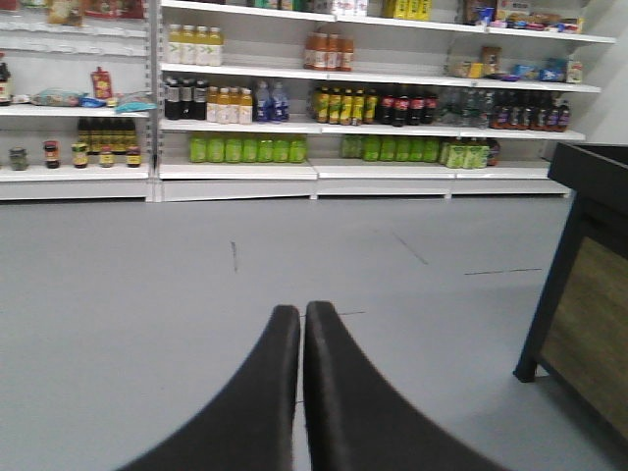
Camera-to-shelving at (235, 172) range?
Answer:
276 cm
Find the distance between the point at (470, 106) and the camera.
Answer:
310 cm
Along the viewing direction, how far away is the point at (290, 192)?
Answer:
283 cm
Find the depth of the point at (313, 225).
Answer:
252 cm
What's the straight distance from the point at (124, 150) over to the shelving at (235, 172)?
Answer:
63 cm
